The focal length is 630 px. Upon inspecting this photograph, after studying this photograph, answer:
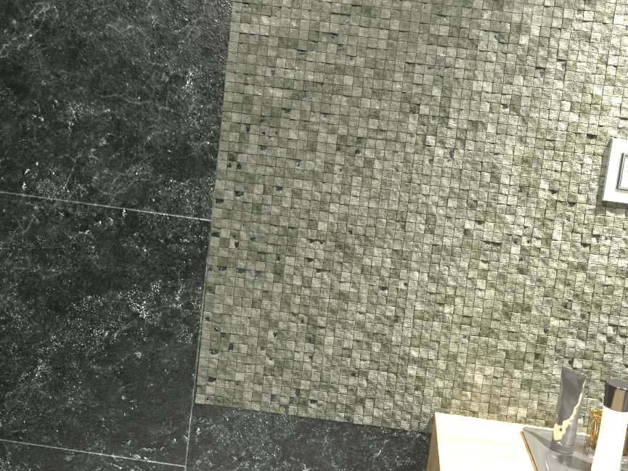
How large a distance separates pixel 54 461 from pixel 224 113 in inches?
34.0

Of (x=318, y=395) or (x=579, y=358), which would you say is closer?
(x=579, y=358)

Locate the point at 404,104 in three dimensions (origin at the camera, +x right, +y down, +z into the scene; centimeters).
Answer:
(19, -27, 129)

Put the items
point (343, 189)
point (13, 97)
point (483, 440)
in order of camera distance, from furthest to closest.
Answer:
point (13, 97) > point (343, 189) > point (483, 440)

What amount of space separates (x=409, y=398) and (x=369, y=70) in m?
0.70

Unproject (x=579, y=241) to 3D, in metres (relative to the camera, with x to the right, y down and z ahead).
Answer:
(0.55, 0.01, 1.27)

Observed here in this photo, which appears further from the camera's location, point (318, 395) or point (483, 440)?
point (318, 395)

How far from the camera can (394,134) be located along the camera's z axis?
1.31m

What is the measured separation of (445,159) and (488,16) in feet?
0.99

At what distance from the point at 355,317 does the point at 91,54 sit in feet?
2.57

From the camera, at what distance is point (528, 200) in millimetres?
1276

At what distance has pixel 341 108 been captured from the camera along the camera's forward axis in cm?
132

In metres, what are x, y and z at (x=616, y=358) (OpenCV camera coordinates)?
(0.64, 0.26, 1.28)

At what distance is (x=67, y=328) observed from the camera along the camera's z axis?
1.46 metres

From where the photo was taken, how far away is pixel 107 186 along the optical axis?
141 cm

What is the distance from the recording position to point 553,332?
1296mm

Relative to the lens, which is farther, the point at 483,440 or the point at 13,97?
the point at 13,97

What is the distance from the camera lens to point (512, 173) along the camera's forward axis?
128cm

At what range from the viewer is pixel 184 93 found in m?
1.37

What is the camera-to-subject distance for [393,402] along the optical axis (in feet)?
4.48

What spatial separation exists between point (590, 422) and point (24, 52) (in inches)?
778

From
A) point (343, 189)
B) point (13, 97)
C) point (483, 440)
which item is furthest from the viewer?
point (13, 97)

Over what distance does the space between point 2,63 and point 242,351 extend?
0.79 m
